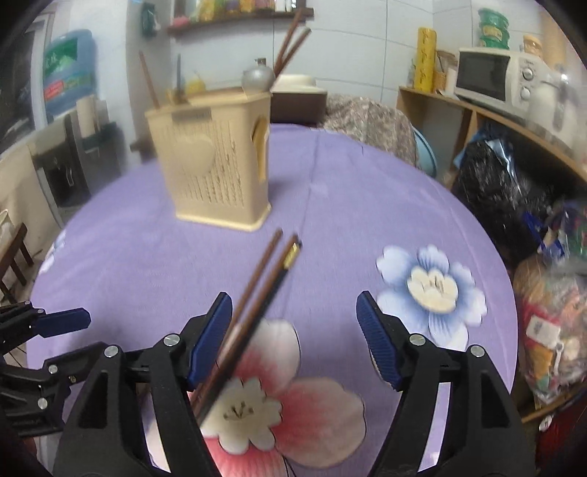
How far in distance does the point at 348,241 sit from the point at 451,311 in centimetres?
14.3

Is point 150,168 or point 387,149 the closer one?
point 150,168

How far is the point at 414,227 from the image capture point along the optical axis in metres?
0.28

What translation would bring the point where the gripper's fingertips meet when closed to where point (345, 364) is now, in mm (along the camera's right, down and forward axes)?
(39, 63, 23)

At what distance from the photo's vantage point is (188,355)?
0.217 feet

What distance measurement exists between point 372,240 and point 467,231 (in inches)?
6.85

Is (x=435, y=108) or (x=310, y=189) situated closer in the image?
(x=310, y=189)

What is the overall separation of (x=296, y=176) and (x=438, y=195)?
10.41 inches

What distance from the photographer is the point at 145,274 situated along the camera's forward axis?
0.21 metres

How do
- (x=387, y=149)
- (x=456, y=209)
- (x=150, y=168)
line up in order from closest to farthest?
(x=456, y=209) < (x=150, y=168) < (x=387, y=149)

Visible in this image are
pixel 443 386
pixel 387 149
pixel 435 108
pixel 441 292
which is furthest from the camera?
pixel 435 108

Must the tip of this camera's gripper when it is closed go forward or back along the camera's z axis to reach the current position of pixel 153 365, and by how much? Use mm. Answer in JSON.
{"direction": "back", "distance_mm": 74}

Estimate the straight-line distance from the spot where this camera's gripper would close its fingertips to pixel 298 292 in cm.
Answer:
7.8

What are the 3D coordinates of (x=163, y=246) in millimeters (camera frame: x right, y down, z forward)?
(-163, 12, 247)

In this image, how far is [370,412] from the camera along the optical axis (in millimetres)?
120

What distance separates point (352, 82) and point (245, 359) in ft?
4.19

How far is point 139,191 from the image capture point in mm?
356

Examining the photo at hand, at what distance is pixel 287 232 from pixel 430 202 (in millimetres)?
247

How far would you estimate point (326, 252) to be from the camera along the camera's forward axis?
9.62 inches

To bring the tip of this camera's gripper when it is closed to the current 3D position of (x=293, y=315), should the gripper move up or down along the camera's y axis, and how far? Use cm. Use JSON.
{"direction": "down", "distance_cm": 3.2}

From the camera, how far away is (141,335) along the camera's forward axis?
15.8cm

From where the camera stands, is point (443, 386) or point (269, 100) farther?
point (269, 100)

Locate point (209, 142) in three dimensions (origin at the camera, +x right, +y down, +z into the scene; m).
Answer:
(-0.086, -0.095, 0.203)

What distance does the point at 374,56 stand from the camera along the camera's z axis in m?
0.86

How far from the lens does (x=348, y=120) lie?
0.70 metres

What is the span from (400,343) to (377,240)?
201 mm

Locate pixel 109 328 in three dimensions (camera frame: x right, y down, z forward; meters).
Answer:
(-0.184, 0.092, 0.155)
